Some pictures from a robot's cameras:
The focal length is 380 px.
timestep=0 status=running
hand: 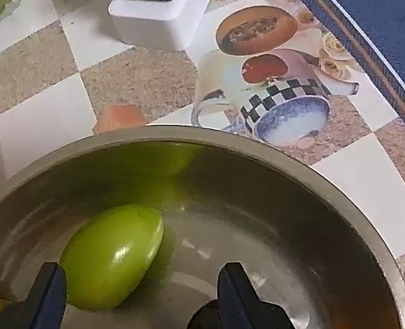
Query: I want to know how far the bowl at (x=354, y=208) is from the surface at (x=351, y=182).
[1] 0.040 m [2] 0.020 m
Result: 1
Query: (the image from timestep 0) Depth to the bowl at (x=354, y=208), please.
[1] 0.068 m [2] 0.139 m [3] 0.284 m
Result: 2
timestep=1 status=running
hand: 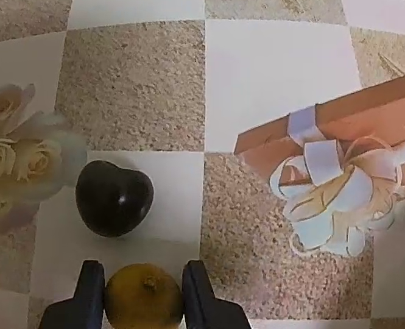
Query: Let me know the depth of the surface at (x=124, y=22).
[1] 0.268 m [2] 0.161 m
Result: 2
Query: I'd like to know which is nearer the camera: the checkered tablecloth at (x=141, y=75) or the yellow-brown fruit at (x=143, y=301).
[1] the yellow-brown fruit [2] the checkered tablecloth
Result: 1
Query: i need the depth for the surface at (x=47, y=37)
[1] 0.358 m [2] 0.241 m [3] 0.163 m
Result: 3
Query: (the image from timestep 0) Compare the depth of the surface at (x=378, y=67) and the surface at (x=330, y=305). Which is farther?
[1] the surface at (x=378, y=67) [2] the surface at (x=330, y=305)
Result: 1
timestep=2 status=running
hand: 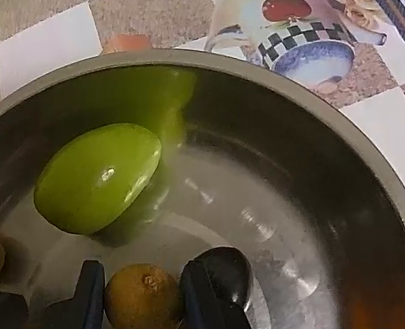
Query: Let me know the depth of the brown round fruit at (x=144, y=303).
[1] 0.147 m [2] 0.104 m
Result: 2
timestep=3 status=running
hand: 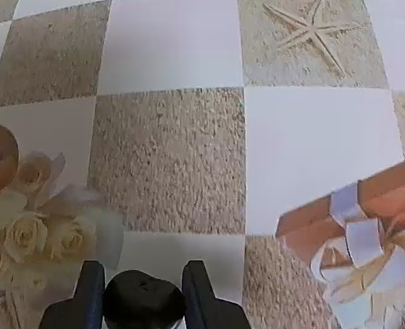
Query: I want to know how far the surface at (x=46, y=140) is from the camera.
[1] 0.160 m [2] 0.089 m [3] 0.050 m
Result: 1
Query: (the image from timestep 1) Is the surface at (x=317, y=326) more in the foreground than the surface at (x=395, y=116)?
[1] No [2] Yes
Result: 2
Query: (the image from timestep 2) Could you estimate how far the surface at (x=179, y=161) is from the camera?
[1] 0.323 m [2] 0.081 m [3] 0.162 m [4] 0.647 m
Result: 3
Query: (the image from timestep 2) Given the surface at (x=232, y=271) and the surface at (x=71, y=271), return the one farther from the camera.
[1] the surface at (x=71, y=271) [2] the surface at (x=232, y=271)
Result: 1
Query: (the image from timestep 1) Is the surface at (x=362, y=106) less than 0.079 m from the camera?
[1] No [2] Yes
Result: 1
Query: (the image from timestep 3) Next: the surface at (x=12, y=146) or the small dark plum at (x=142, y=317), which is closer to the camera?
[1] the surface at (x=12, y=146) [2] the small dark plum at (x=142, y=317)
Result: 2
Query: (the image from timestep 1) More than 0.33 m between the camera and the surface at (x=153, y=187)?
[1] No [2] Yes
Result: 1
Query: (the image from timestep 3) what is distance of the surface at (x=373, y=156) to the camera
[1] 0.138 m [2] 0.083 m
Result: 1
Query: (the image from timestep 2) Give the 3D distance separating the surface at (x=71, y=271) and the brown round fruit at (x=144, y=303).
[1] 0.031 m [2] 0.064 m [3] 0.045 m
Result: 2
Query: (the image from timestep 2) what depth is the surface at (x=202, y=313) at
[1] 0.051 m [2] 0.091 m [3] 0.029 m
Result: 2
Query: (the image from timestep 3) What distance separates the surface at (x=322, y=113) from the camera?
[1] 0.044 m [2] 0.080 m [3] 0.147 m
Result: 3
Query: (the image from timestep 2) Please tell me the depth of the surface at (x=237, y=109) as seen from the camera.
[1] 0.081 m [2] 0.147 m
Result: 2
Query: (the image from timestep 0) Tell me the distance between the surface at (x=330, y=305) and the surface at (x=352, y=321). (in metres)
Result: 0.014 m
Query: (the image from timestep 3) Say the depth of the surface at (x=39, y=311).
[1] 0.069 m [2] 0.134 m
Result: 2
